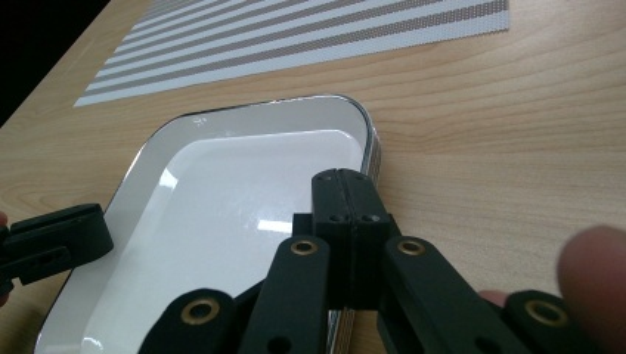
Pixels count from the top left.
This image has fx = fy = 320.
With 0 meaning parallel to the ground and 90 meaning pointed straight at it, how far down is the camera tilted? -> 50°
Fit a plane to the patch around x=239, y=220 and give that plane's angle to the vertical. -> 87°
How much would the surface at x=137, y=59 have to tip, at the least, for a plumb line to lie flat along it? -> 89°
